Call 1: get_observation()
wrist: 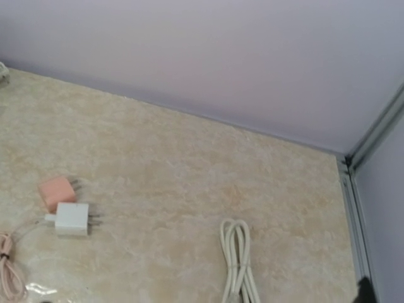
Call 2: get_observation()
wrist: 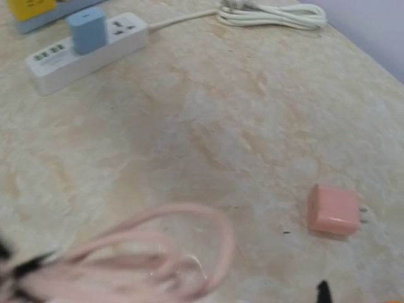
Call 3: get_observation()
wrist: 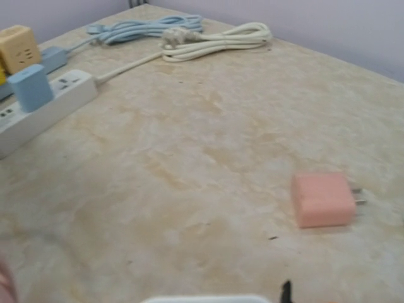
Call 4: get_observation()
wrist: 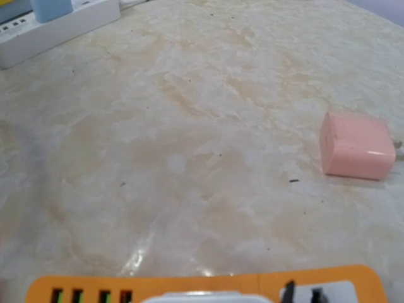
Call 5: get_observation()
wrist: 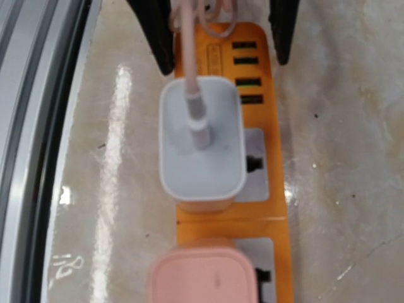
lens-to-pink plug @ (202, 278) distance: 77 millimetres
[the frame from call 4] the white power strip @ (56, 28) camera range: 329 millimetres
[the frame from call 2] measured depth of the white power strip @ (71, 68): 362 millimetres
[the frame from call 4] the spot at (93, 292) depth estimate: 128 millimetres
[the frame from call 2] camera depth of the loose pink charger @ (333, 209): 276 millimetres
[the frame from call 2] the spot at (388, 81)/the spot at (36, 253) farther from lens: the spot at (388, 81)
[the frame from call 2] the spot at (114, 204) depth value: 293 millimetres
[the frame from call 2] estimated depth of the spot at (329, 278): 267 millimetres
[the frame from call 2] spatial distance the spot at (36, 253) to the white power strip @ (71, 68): 216 millimetres
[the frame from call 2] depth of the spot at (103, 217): 285 millimetres
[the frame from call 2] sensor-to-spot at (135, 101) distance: 368 millimetres
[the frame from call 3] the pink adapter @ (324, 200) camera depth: 228 millimetres
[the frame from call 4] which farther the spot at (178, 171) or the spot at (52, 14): the spot at (52, 14)
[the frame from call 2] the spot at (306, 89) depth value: 402 millimetres
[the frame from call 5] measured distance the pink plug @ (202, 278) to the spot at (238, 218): 62 millimetres
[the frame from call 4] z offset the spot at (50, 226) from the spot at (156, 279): 52 millimetres
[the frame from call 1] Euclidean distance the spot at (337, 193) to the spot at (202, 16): 406 millimetres
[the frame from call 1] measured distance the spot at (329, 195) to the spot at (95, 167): 418 millimetres
